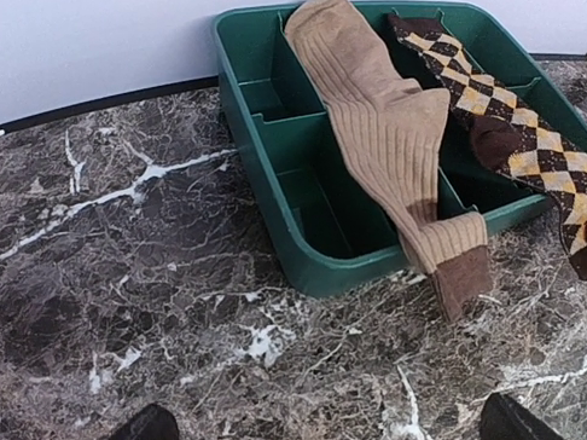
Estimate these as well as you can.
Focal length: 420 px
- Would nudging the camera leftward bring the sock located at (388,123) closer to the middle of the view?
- No.
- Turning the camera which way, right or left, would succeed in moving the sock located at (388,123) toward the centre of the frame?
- Right.
